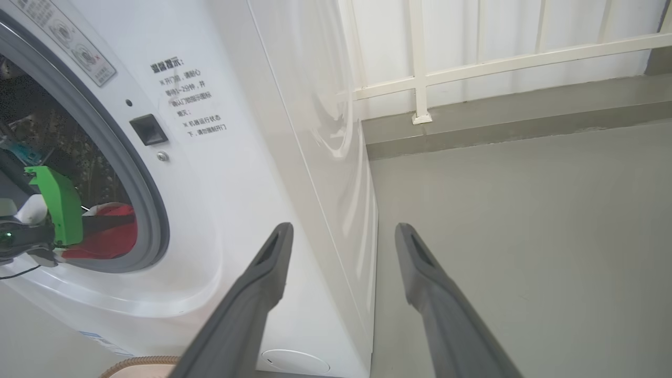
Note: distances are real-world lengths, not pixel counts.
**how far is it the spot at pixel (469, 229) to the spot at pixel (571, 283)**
21.7 centimetres

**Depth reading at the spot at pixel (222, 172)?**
18.3 centimetres

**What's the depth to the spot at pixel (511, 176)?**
75.4 centimetres

